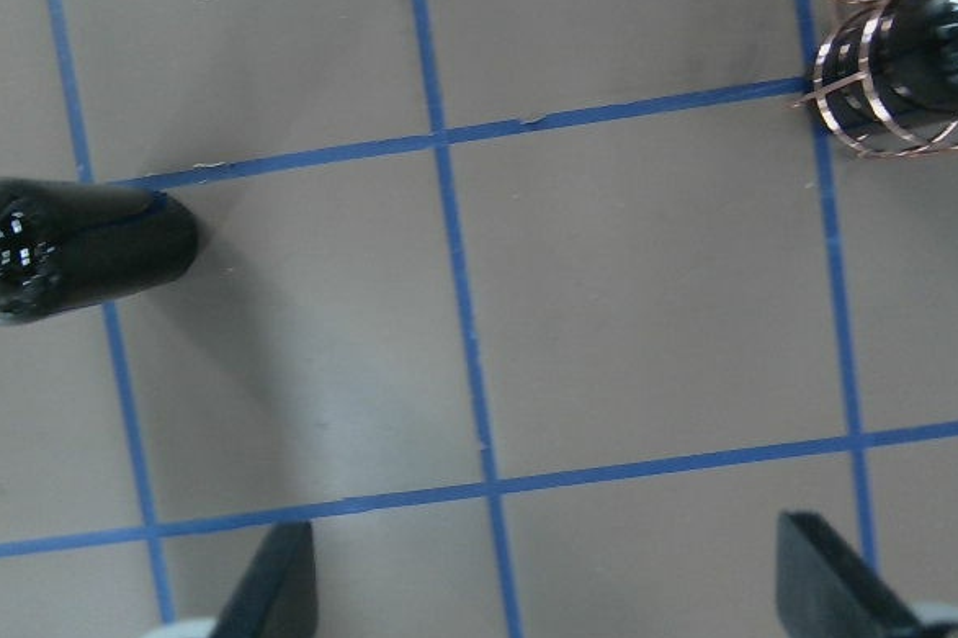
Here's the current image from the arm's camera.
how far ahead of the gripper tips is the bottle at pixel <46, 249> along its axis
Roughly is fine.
About 20 cm
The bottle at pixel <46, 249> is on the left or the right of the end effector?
Left
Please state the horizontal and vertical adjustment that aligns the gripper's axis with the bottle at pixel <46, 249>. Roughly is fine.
22 cm left / 4 cm up
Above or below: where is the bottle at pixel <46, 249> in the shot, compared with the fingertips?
Above
